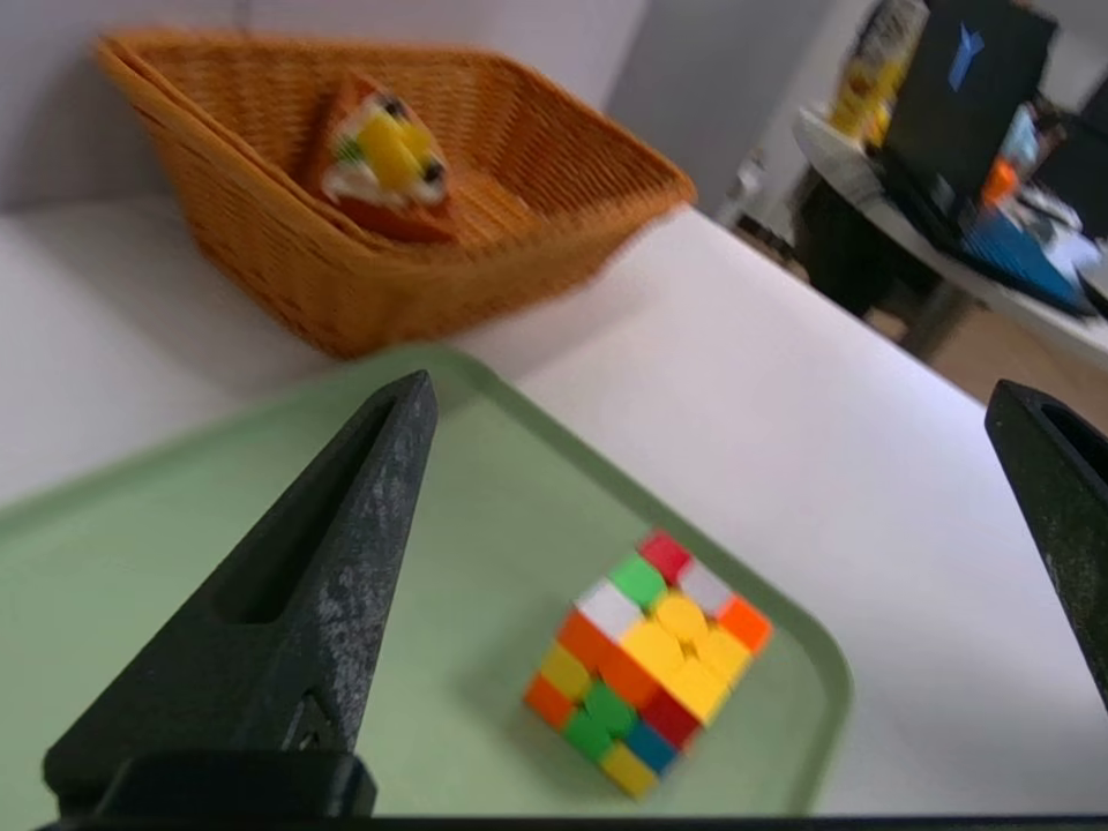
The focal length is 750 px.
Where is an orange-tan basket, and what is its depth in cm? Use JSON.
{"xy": [562, 182], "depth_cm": 53.2}
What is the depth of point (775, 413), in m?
0.496
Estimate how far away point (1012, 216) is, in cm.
106.2
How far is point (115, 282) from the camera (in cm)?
33.9
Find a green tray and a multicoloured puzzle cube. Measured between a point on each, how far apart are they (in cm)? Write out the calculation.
Green tray: at (49, 586), depth ≈ 22.8 cm
Multicoloured puzzle cube: at (665, 636), depth ≈ 24.3 cm
Gap across the image ≈ 19.2 cm
Depth gap = 24.3 − 22.8 = 1.5 cm
Total distance = √(gap across the image² + depth gap²) = √(19.2² + 1.5²) = 19.3 cm
